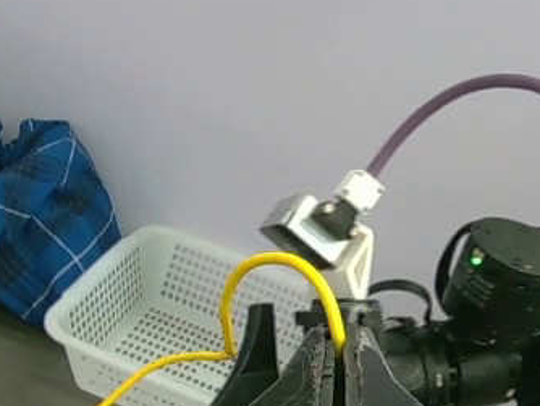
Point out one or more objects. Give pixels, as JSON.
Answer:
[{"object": "yellow cable", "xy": [278, 257]}]

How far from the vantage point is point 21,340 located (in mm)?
775

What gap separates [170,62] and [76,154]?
6.36 inches

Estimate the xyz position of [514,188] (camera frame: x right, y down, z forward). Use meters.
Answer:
(0.286, -0.018, 0.717)

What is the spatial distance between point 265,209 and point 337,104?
0.170m

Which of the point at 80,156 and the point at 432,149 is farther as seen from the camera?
the point at 80,156

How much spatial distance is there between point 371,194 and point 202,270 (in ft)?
1.768

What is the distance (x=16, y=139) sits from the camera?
32.82 inches

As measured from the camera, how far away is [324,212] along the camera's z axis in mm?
342

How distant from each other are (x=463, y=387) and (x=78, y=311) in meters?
0.495

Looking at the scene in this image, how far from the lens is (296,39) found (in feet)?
2.400

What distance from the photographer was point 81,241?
791mm

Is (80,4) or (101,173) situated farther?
(101,173)

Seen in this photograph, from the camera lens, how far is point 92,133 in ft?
2.827

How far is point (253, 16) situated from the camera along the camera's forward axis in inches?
29.02

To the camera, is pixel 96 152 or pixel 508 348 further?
pixel 96 152

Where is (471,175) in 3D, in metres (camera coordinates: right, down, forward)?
(0.236, -0.032, 0.727)

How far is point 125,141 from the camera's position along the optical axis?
2.795 feet
